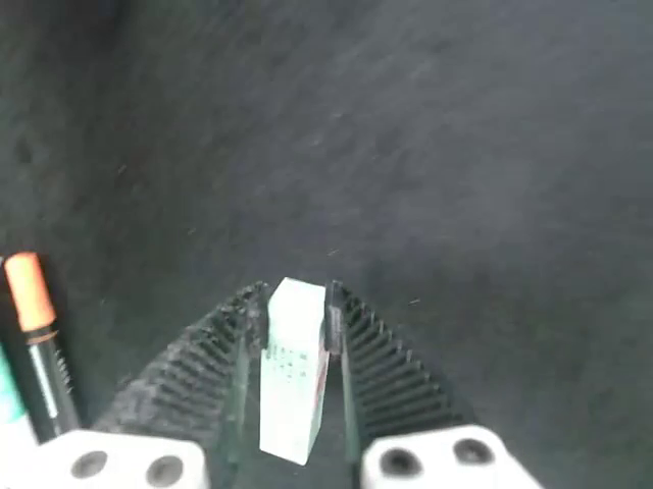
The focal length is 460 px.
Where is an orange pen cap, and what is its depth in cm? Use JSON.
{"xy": [28, 290], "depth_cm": 17.2}
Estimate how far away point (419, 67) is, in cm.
16.9
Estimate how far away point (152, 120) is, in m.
0.169
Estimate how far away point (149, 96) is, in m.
0.167
